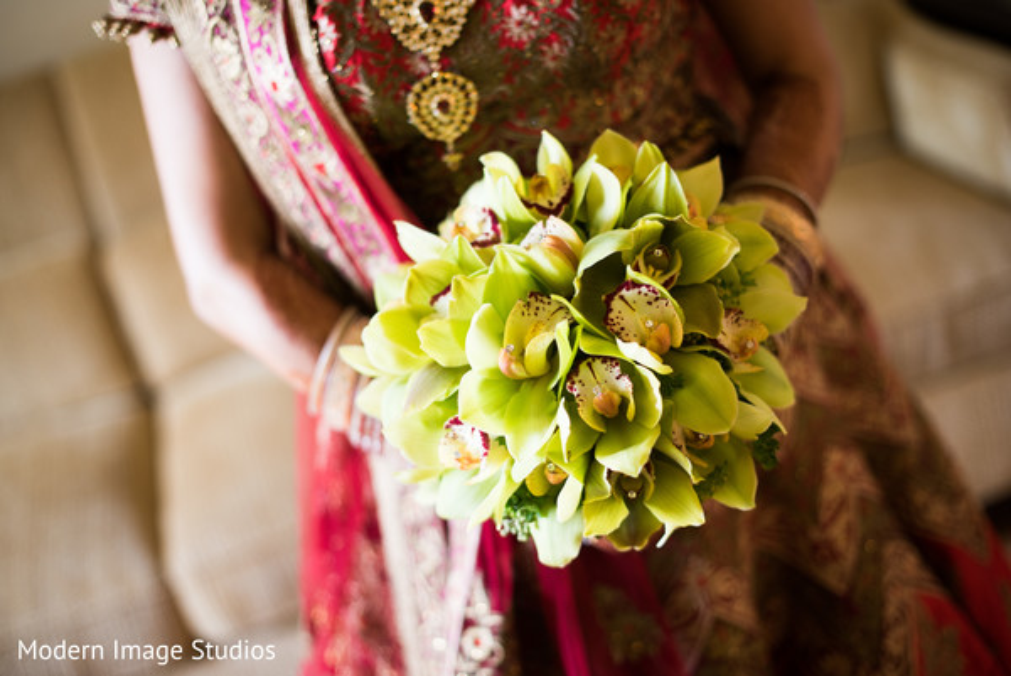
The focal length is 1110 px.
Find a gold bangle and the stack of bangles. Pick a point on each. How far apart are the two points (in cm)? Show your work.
Gold bangle: at (327, 359), depth: about 69.8 cm
Stack of bangles: at (336, 373), depth: about 69.7 cm
Offset across the image: about 1.0 cm
Depth offset = 69.8 - 69.7 = 0.1 cm
Straight-line distance = sqrt(offset across the image^2 + depth offset^2) = sqrt(1.0^2 + 0.1^2) = 1.0 cm
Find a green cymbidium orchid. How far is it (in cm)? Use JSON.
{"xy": [516, 371], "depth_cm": 54.7}
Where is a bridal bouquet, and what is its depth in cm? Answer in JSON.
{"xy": [582, 348], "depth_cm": 54.2}
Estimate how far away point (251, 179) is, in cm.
71.9
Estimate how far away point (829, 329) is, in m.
0.821
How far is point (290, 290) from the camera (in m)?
0.724
